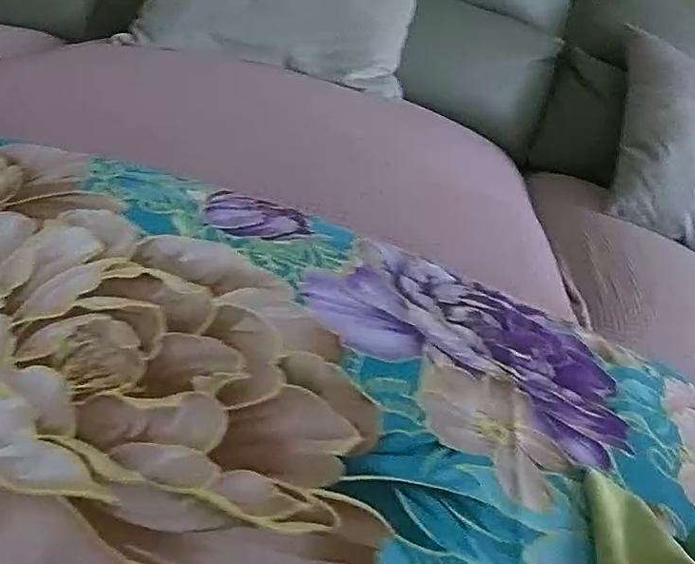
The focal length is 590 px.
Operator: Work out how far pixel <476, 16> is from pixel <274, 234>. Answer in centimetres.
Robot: 75.4
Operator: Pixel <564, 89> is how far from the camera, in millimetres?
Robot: 935
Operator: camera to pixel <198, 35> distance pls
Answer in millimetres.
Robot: 755
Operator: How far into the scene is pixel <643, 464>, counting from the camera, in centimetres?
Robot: 29.0
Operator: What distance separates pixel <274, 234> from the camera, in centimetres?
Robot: 36.9
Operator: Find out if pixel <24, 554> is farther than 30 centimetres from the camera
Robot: No
